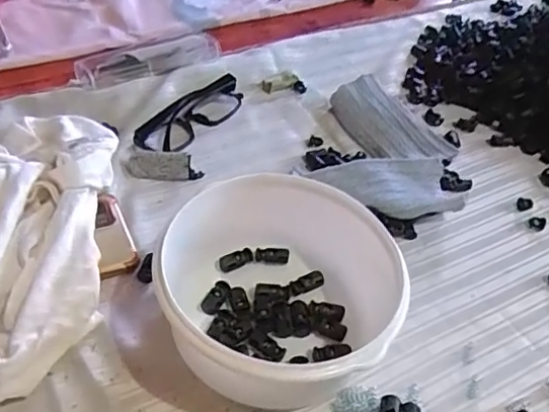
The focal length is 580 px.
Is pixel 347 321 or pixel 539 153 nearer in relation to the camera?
pixel 347 321

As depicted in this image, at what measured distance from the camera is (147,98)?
0.611 meters

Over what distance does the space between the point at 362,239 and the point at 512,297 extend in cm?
13.9

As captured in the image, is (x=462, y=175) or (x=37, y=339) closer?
(x=37, y=339)

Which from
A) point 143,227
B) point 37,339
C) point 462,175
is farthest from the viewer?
point 462,175

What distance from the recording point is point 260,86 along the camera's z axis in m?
0.659

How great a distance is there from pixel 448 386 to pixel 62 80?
1.728ft

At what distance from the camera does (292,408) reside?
1.234ft

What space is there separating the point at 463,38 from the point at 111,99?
43.5 centimetres

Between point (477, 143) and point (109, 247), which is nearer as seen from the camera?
point (109, 247)

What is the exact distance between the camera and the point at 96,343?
1.307ft

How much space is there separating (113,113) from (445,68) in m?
0.381

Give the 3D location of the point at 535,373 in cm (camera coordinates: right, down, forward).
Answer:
(19.0, 12.2, 42.5)

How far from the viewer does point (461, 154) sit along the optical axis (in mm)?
596

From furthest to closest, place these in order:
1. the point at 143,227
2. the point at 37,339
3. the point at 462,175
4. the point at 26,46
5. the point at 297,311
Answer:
1. the point at 26,46
2. the point at 462,175
3. the point at 143,227
4. the point at 297,311
5. the point at 37,339

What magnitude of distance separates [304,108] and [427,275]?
0.253 metres

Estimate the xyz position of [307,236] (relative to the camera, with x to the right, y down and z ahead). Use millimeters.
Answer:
(26, 25, 466)

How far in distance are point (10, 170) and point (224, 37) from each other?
0.370 m

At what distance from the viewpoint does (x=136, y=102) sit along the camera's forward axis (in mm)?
616

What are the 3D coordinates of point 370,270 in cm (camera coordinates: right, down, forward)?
(7.1, 4.8, 43.0)

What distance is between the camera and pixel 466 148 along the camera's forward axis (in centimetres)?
60.8

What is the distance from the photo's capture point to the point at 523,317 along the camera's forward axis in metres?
0.460

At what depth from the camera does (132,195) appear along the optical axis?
51.6cm
